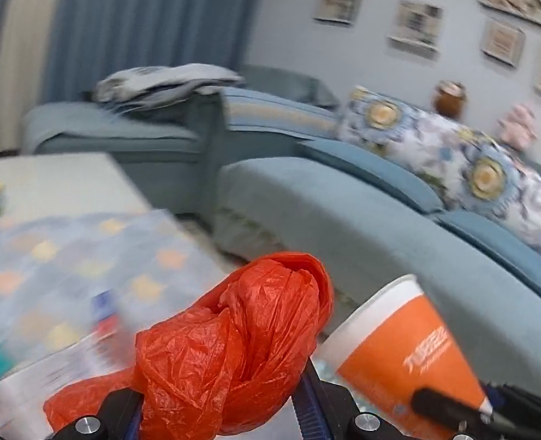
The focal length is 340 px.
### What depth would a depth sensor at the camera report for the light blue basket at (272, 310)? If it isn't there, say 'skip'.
skip

### The knotted orange plastic bag at (229, 353) and the surface at (239, 20): which is further from the camera? If it isn't there, say 'skip'.
The surface at (239, 20).

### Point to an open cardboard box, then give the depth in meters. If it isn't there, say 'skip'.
skip

### Depth estimate for the surface at (114, 99), please.
1.41 metres.

